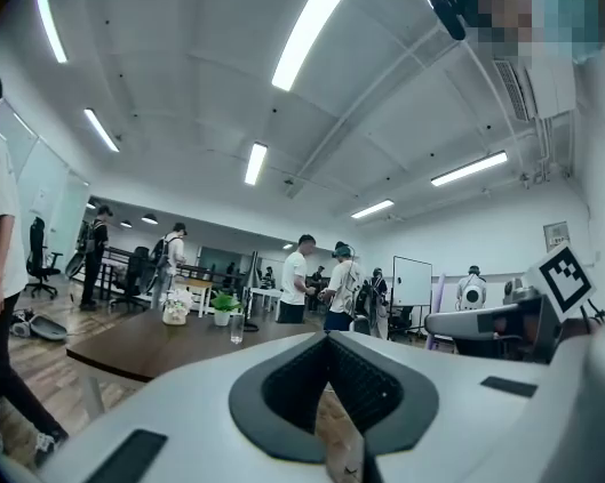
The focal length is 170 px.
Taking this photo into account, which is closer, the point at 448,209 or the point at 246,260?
the point at 448,209

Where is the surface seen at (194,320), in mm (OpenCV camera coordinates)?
(-691, 489, 962)

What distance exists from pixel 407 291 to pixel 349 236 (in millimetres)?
2980

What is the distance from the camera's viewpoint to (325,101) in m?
2.10

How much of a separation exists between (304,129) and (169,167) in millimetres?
3495

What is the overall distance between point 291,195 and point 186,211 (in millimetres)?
2666

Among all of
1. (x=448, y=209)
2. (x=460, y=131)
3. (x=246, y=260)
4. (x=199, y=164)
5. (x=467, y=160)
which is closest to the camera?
(x=460, y=131)

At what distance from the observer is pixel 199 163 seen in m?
4.00

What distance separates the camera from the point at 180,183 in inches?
148.86

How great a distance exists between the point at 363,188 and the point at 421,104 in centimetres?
232.2

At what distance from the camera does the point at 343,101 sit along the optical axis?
2030 millimetres

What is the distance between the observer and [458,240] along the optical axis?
2850 millimetres

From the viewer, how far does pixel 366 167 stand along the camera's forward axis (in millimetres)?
3174

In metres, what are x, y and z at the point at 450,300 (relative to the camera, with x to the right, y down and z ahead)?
(3.107, 1.266, 2.777)

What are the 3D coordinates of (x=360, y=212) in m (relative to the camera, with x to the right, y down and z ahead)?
(1.300, -0.654, 3.709)

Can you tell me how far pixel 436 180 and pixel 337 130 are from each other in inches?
70.40

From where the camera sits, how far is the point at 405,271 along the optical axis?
2751 millimetres

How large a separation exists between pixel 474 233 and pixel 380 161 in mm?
2465

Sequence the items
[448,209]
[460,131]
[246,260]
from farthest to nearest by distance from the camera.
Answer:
[246,260], [448,209], [460,131]

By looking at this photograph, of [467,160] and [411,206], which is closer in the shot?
[467,160]

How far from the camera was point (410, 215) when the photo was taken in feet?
12.66

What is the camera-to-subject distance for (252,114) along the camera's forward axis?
260.5 cm

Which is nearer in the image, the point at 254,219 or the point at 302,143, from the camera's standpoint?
the point at 302,143
